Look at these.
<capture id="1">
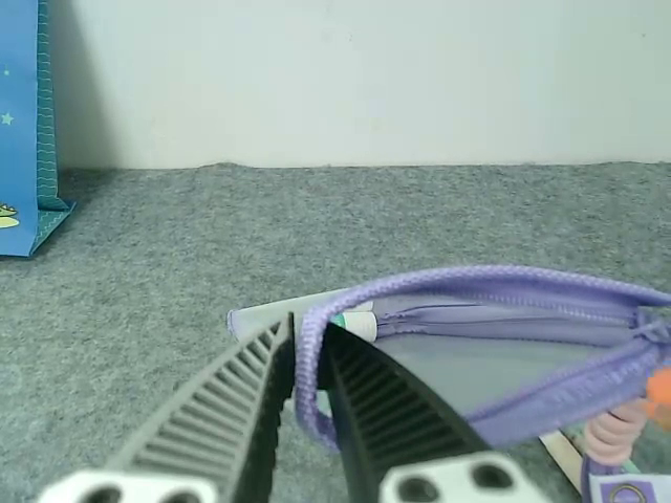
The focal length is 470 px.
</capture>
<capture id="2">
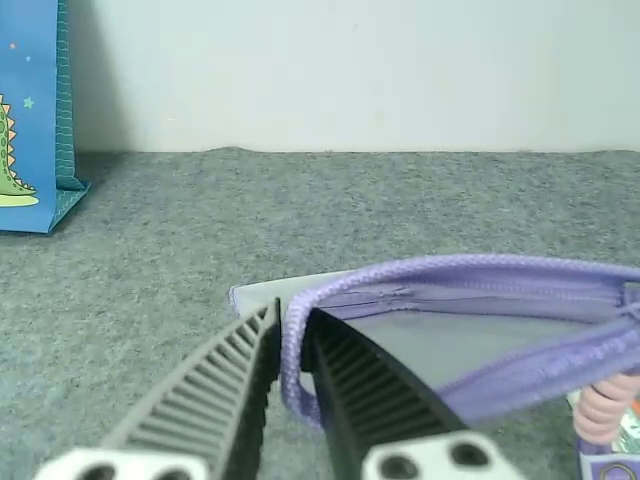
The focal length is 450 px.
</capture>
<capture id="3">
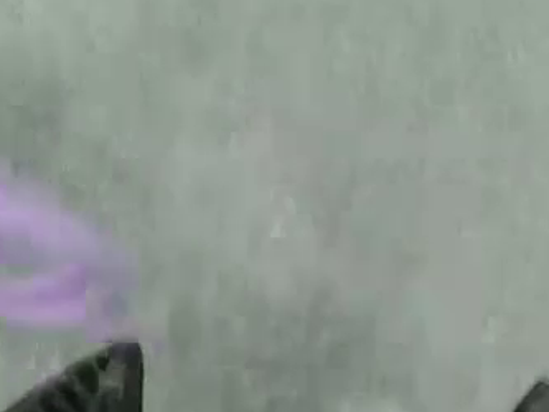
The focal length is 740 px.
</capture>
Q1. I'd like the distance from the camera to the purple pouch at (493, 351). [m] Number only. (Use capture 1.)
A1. 0.161

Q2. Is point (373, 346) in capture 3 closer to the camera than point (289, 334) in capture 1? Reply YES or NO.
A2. NO

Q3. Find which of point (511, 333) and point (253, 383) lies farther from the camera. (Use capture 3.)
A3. point (511, 333)

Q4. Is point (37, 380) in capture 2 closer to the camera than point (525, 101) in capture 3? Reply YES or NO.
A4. YES

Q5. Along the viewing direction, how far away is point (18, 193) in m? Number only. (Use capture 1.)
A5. 0.382

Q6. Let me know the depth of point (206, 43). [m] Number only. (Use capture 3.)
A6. 0.340

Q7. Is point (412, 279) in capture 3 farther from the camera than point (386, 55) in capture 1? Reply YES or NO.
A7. NO

